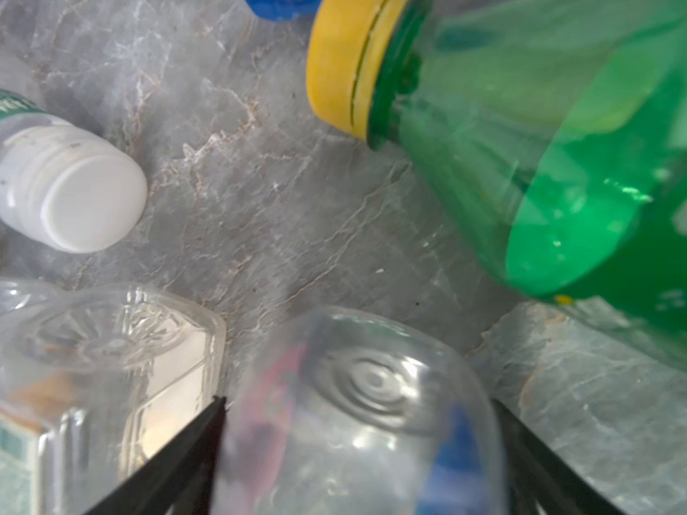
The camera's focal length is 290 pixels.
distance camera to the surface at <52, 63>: 133 millimetres
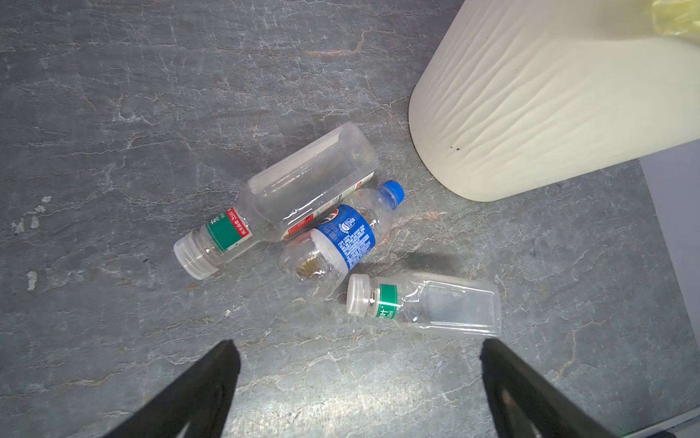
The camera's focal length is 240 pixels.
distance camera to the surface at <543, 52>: 181 millimetres
